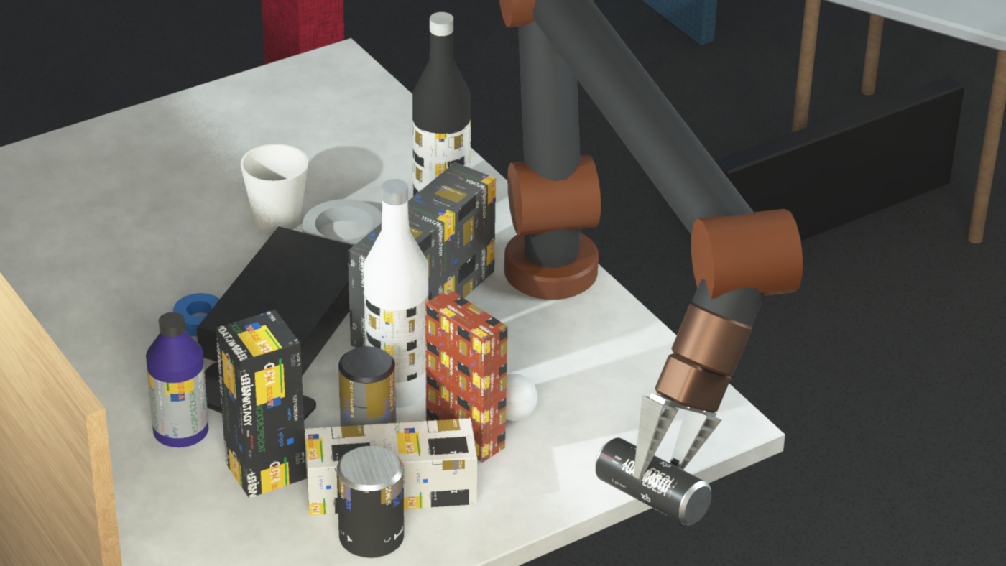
The estimated distance from the can located at 370,501 to the cup located at 275,184 is 0.63 m.
Relative to the camera, the bottle located at 177,385 sits at a depth of 2.82 m.
In the real scene, the bottle located at 177,385 and the spot at 301,40 are separated by 1.48 m, point to point.
The can located at 370,501 lies at roughly 2.67 m from the camera.
The range from the camera to the cup located at 275,184 is 3.16 m.
Between the spot at 351,213 and the spot at 626,529, the one that lies farther from the camera is the spot at 626,529.
